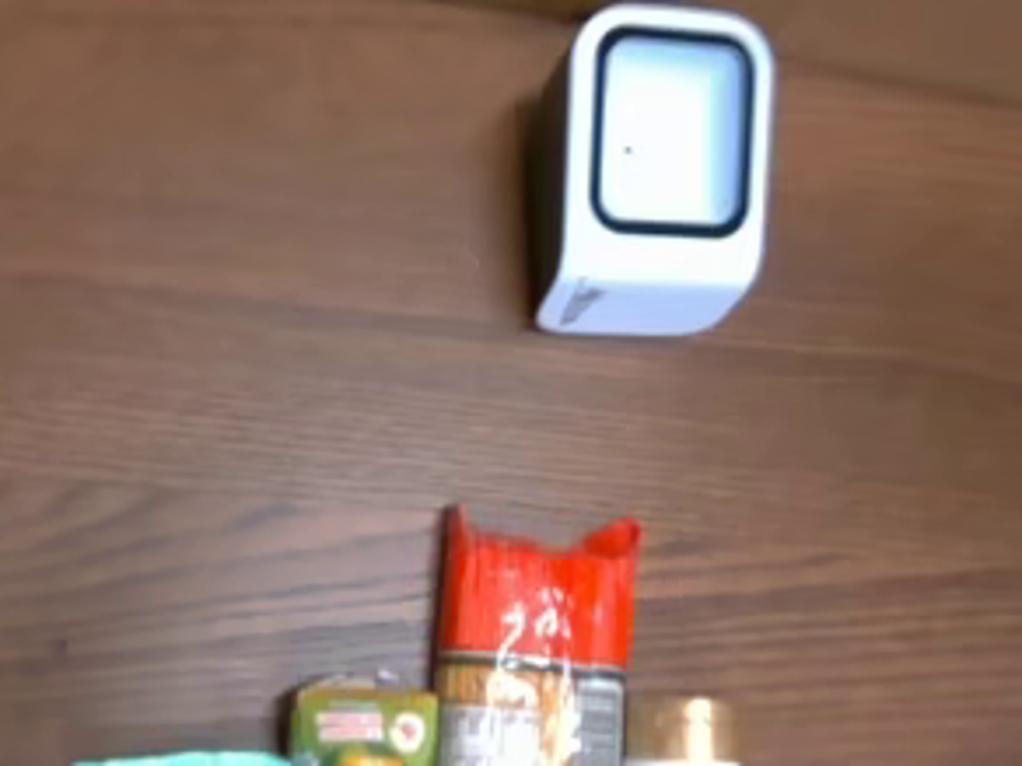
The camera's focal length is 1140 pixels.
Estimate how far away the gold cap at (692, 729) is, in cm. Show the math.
Physical size ≈ 4.1 cm
Opposite edges: (628, 729), (733, 729)
Size in pixels = 733 - 628 = 105 px
Distance from the camera = focal length · physical size / size in pixels = 1140 · 4.1 / 105 = 44.5 cm
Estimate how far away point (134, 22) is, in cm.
51.7
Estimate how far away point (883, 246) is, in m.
0.574
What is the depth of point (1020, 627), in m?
0.541
